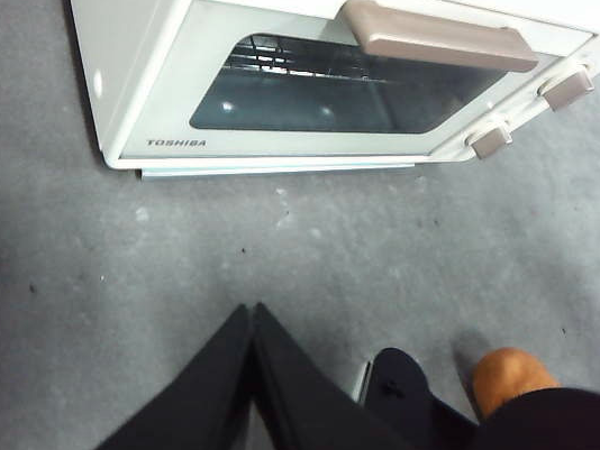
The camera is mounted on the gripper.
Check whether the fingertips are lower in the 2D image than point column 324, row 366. no
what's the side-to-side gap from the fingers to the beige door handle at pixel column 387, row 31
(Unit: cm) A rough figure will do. right: 6
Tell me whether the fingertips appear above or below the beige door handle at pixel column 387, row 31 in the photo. below
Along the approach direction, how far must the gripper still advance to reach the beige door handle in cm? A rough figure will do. 15
